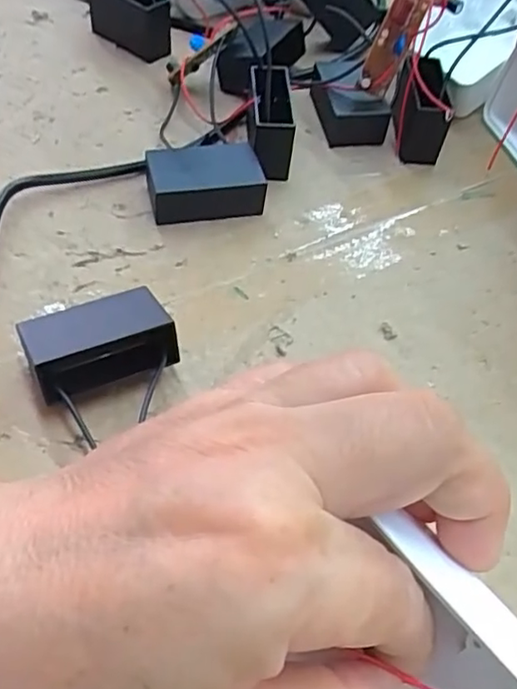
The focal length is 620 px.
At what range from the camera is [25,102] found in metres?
0.320

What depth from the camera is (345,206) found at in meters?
0.294

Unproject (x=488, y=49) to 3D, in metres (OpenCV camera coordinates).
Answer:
(0.135, -0.173, 0.387)

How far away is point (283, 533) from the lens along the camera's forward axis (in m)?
0.104

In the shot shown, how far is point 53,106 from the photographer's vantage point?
31.7 cm

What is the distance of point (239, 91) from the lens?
1.090ft

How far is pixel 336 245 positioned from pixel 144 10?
18.5 centimetres

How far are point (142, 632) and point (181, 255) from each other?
0.603 ft

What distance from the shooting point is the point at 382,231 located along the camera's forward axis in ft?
0.925

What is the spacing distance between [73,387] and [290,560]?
0.120m

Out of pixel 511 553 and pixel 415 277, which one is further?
pixel 415 277

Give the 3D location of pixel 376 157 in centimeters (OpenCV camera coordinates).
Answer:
(5.8, -9.3, 32.0)

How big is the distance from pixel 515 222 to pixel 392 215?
57mm

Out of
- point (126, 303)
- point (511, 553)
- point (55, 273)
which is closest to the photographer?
point (511, 553)

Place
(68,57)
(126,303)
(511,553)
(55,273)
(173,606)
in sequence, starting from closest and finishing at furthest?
(173,606) < (511,553) < (126,303) < (55,273) < (68,57)

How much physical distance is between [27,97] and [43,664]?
296 mm

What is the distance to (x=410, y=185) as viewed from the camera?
1.008 ft

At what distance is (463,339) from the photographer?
0.248 meters

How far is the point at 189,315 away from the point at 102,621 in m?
0.156

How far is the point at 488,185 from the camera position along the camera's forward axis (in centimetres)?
31.1

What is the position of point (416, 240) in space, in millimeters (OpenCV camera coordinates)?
(69, -45, 281)

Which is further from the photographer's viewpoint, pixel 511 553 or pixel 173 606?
pixel 511 553

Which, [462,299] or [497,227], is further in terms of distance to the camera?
[497,227]
